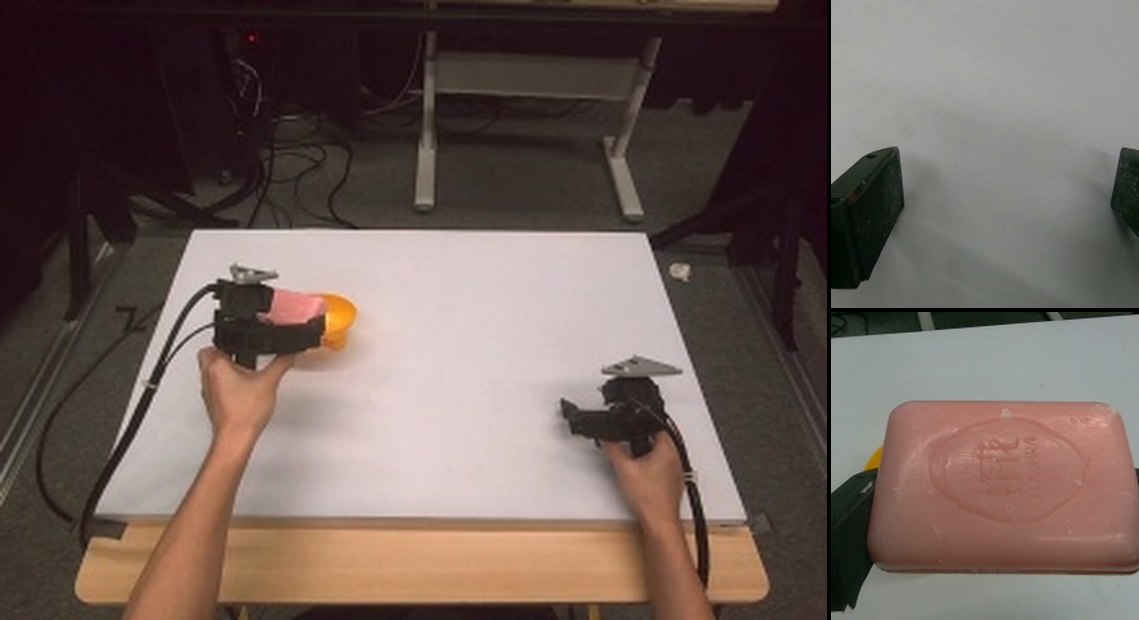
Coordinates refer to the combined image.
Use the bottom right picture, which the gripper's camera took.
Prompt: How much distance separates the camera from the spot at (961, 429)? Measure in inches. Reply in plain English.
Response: In this image, the depth of the spot at (961, 429) is roughly 3.2 in.

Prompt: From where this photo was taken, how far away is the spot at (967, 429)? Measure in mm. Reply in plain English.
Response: The distance between the lens and the spot at (967, 429) is 82 mm.

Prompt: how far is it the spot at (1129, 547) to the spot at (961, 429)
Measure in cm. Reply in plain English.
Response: Measured in 3D, the distance from the spot at (1129, 547) to the spot at (961, 429) is 5.4 cm.

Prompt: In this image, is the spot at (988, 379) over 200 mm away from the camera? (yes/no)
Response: Yes.

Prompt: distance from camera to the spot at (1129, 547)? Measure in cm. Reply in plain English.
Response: The estimated depth of the spot at (1129, 547) from the camera is 7.1 cm.

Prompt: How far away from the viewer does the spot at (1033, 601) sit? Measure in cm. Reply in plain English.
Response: The spot at (1033, 601) lies at roughly 20.0 cm from the camera.

